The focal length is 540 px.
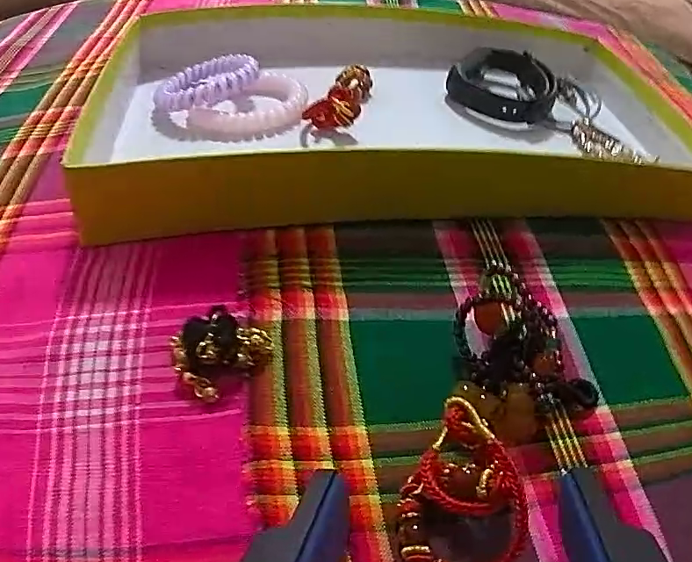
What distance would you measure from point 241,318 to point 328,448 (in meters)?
0.050

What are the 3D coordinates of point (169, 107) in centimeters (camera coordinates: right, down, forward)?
(-8.3, -7.9, 23.0)

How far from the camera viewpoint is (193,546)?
0.116 metres

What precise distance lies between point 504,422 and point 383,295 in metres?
0.060

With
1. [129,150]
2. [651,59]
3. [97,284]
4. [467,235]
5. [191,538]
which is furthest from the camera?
[651,59]

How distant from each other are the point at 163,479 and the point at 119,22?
1.087 feet

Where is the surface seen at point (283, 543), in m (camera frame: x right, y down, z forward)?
(-0.013, 0.047, 0.090)

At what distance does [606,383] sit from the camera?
0.513 feet

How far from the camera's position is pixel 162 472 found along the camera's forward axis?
12.8 cm

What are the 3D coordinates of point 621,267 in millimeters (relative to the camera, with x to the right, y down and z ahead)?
(108, -7, 195)

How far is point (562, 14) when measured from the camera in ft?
2.221

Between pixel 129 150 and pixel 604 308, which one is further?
pixel 129 150

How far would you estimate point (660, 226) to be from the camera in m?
0.217

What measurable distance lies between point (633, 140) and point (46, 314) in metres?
0.299

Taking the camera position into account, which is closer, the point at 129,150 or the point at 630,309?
the point at 630,309

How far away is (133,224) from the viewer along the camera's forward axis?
0.577 ft

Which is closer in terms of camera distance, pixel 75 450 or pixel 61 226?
pixel 75 450

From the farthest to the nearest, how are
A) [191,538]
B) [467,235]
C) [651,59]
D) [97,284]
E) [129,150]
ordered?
[651,59] → [129,150] → [467,235] → [97,284] → [191,538]

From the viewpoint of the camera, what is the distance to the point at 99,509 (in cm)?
12.0

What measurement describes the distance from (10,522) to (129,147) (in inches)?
6.31

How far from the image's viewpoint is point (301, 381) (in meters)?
0.150

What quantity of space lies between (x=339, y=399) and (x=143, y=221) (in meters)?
0.091

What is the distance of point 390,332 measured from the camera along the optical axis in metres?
0.164
